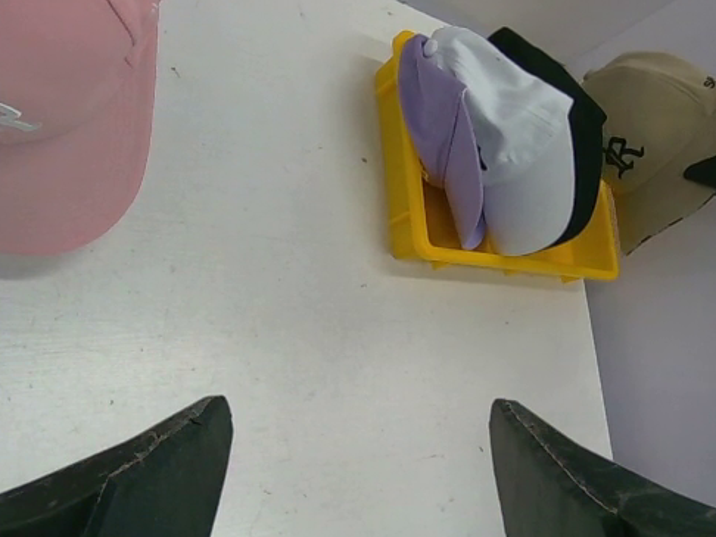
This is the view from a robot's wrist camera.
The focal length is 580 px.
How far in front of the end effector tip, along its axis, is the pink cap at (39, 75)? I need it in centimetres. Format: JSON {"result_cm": 18.3}
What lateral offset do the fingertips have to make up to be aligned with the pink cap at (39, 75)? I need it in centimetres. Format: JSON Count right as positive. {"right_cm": -15.4}
